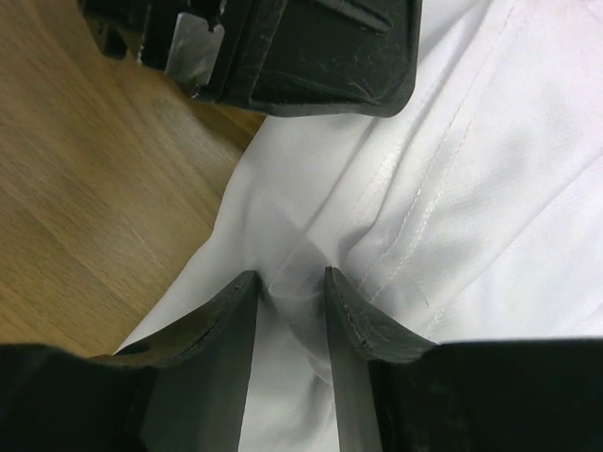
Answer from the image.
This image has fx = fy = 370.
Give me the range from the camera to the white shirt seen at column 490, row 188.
That's 5.7 in.
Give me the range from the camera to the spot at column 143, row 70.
That's 5.2 in.
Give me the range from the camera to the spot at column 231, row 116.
That's 5.5 in.
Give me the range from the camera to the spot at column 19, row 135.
That's 5.2 in.
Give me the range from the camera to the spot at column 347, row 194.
That's 5.7 in.
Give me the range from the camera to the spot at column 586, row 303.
That's 6.5 in.
